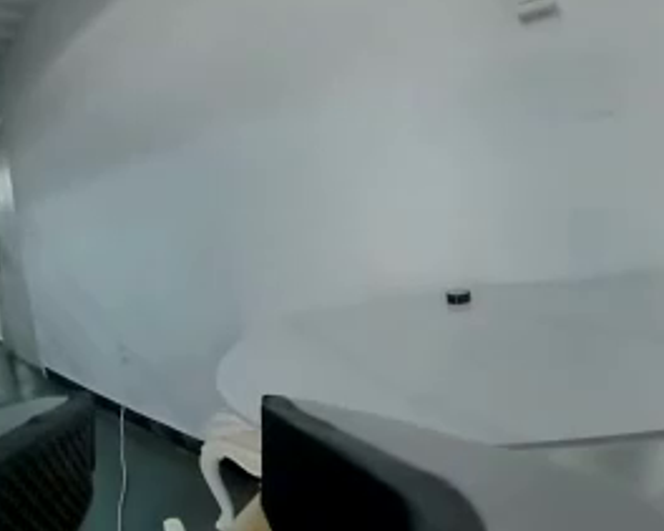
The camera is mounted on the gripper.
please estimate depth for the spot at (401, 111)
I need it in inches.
35.8 inches
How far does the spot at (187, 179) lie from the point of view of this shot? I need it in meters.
1.252 meters
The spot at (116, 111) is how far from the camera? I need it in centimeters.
134.7 centimeters
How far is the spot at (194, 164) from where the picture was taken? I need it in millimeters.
1220 millimeters
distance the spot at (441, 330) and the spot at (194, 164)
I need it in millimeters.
943 millimeters
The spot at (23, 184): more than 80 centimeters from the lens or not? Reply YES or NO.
YES
